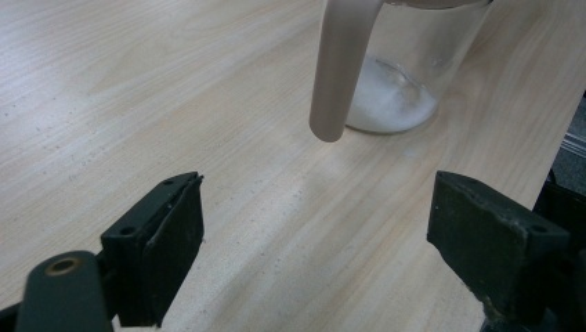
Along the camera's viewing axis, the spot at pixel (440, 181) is 88 mm out.
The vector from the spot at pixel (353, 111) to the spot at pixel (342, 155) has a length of 26 mm.
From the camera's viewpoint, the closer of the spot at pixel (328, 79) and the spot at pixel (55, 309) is the spot at pixel (55, 309).
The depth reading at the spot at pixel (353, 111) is 169 mm.
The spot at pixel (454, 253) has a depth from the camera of 83 mm.
